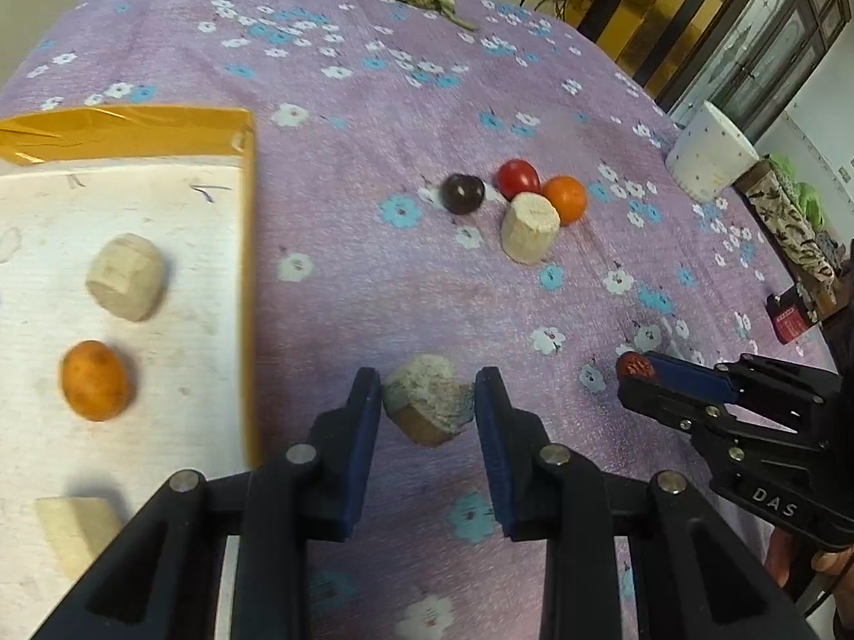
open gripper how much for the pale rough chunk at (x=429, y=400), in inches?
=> I'd put it at 1.0 in.
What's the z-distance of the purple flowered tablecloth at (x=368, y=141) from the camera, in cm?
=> Estimated at 25.3 cm.
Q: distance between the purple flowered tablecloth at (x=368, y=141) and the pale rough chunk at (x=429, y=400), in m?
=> Somewhere around 0.198 m.
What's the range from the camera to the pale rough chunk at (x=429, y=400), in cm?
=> Looks like 10.4 cm.
